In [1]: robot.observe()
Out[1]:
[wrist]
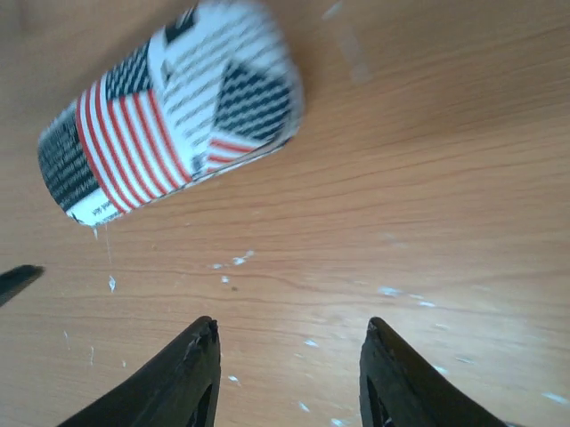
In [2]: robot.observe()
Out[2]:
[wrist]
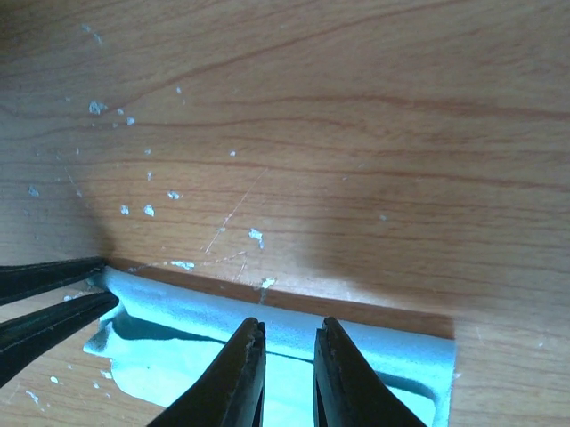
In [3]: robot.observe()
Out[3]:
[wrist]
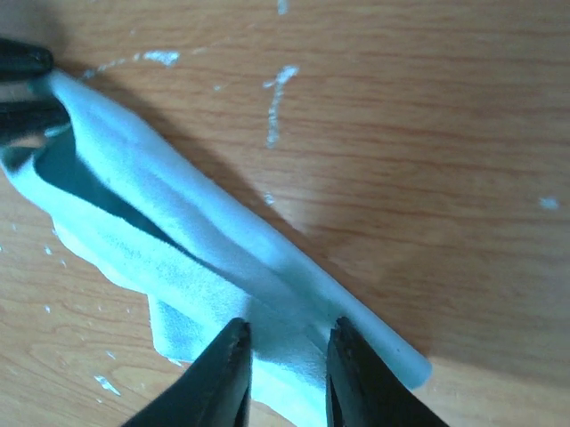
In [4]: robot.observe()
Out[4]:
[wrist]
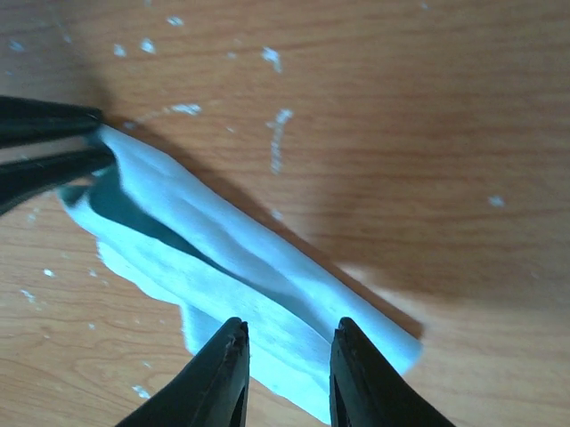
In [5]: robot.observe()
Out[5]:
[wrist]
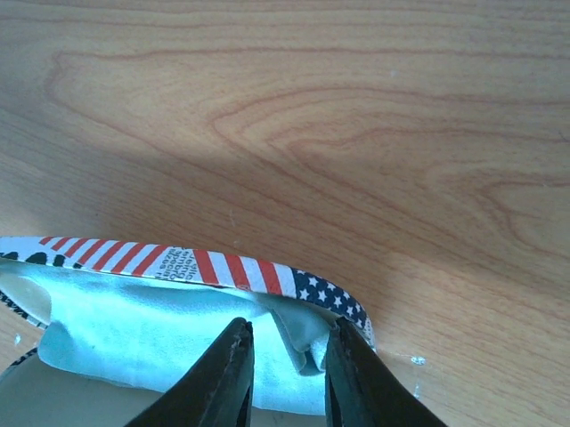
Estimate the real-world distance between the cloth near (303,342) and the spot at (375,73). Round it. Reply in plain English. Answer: Best guess: 4 in.
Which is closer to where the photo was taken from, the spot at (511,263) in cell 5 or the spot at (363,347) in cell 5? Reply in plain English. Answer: I'd say the spot at (363,347) in cell 5.
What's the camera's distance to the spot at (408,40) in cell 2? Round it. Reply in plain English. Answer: 4 in.
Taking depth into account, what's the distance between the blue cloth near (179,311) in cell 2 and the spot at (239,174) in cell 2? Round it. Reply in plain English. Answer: ~2 in
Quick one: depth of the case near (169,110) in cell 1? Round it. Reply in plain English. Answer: About 5 in.
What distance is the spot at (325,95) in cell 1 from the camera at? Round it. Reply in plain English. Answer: 6 in from the camera.
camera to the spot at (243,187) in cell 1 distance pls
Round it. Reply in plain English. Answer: That's 7 in.
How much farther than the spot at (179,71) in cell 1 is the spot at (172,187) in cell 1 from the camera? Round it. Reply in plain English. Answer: Around 1 in deeper.
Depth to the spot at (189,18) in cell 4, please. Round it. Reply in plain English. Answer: It's 4 in away.
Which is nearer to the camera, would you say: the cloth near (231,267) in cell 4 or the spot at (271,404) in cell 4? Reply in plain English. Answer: That would be the cloth near (231,267) in cell 4.
